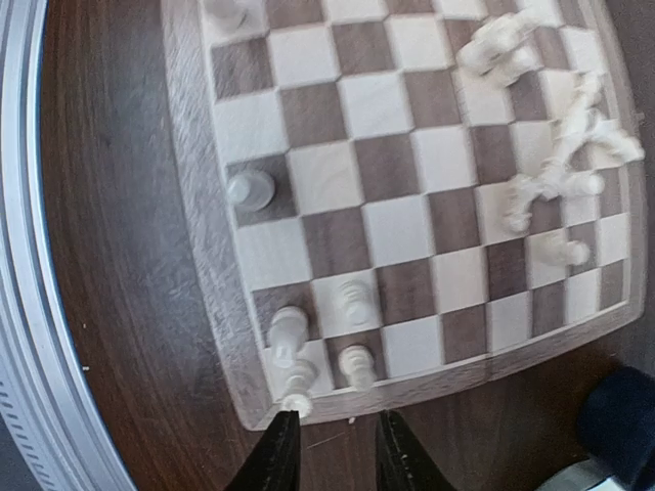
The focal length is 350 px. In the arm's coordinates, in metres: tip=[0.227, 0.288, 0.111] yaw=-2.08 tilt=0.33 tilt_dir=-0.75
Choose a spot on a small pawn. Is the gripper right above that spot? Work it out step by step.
Small pawn: pixel (288, 335)
Spot straight below the gripper: (325, 340)
Error right in the image ≈ -0.016 m
Error up in the image ≈ 0.014 m
Image right, in the arm's axes = (cos(yaw), sin(yaw)) = (cos(-2.08), sin(-2.08)) = (-0.487, -0.873)
Image up, in the arm's axes = (-sin(yaw), cos(yaw)) = (0.873, -0.487)
Move = error right × image right + error up × image up = -0.016 × (-0.487, -0.873) + 0.014 × (0.873, -0.487) = (0.020, 0.007) m
Goal = tip + move = (0.227, 0.288) + (0.020, 0.007) = (0.247, 0.295) m
Distance to move = √(0.020² + 0.007²) = 0.021 m
Lined up (within 0.02 m)? 0.021 ≥ 0.02, so no
